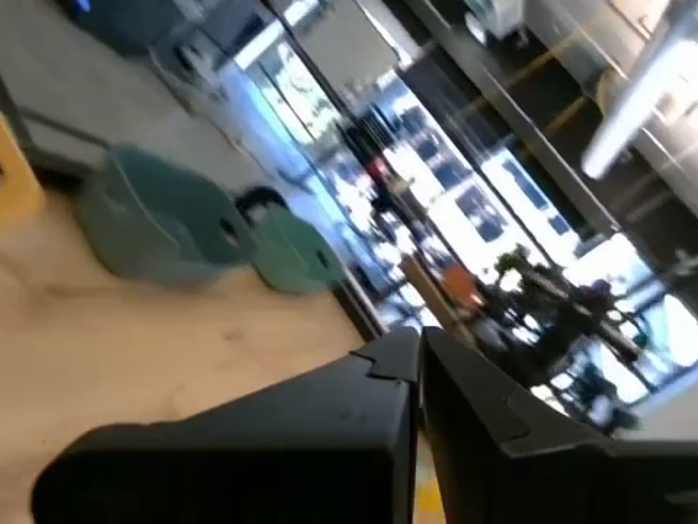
- camera range to the spot at pixel x=153, y=293: 0.40 metres
- the spot at pixel x=615, y=146 or the spot at pixel x=153, y=367 farther away: the spot at pixel x=615, y=146
- the spot at pixel x=640, y=171 distance to camera: 3.83 metres
